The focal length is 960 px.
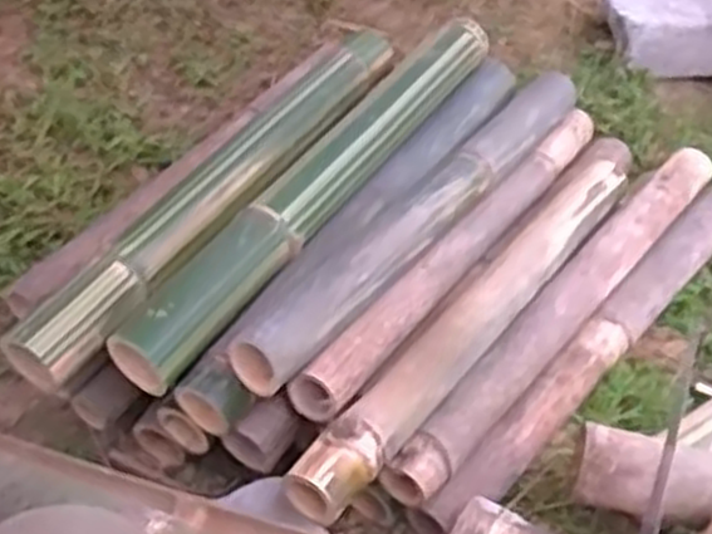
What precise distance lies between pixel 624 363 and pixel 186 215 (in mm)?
481

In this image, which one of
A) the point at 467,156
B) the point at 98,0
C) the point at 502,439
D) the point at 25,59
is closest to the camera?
the point at 502,439

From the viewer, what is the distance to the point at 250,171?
1016 millimetres

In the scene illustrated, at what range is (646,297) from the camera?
1.058m

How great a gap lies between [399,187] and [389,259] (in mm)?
137

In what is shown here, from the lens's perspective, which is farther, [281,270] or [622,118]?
[622,118]

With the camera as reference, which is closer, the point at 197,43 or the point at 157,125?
the point at 157,125

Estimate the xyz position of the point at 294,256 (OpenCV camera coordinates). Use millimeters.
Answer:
(-60, -10, 932)

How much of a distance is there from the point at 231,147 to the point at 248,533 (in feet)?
1.389

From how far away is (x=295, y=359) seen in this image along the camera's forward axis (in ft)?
2.668

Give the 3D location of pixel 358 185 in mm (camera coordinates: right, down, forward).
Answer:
(3, -85, 991)

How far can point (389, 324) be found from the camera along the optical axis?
0.900 meters

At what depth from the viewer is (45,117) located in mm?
1234

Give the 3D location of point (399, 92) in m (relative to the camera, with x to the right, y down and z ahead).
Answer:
(0.048, -0.191, 1.043)

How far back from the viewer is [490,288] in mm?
945

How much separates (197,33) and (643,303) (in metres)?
0.809

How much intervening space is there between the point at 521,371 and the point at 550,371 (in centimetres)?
5.0

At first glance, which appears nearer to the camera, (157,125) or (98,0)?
(157,125)

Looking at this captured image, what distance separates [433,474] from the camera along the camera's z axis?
2.777ft

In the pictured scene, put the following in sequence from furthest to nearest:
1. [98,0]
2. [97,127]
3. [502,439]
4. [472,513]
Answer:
[98,0] > [97,127] > [502,439] > [472,513]

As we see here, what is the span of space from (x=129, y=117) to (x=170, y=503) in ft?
2.027

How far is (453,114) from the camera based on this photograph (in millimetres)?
1096

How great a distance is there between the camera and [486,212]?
1042 millimetres
